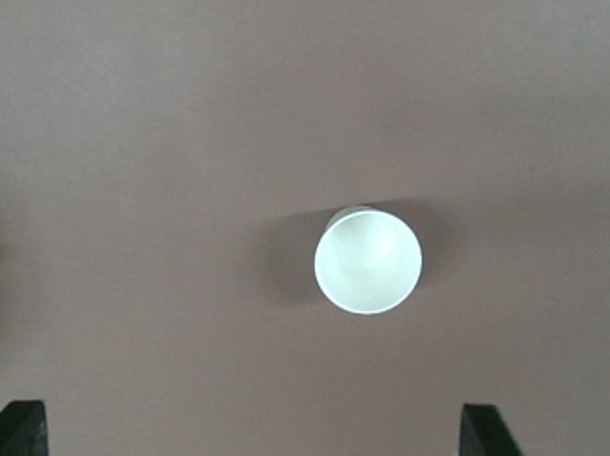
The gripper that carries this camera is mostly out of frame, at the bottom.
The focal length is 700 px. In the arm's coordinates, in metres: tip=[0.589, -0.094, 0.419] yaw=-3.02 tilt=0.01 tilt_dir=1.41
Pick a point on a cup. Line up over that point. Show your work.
Cup: pixel (370, 250)
Spot straight below the gripper: (287, 201)
Error right in the picture ≈ 0.065 m
Error up in the picture ≈ -0.032 m
Picture right, in the arm's axes = (cos(yaw), sin(yaw)) = (cos(-3.02), sin(-3.02)) = (-0.993, -0.121)
Picture up, in the arm's axes = (-sin(yaw), cos(yaw)) = (0.121, -0.993)
Move = error right × picture right + error up × picture up = 0.065 × (-0.993, -0.121) + (-0.032) × (0.121, -0.993) = (-0.068, 0.024) m
Target = tip + move = (0.589, -0.094) + (-0.068, 0.024) = (0.521, -0.070) m
Distance to move = √((-0.068)² + 0.024²) = 0.072 m
Already lined up (within 0.02 m)? 0.072 ≥ 0.02, so no
